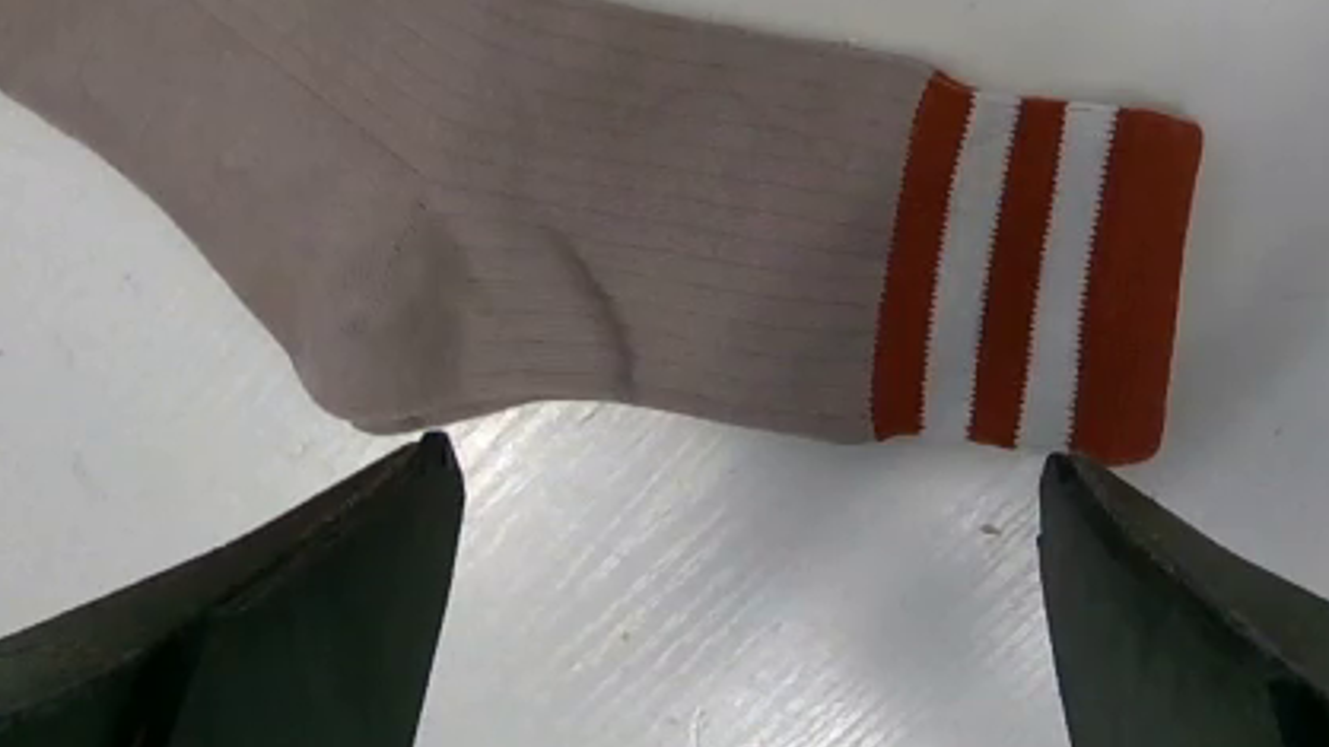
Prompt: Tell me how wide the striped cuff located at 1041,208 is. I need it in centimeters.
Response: 5.6cm

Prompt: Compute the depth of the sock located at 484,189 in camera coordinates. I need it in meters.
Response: 0.252m

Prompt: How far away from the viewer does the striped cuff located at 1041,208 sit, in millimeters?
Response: 241mm

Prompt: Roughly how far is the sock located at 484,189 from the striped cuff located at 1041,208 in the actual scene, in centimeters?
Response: 11.1cm

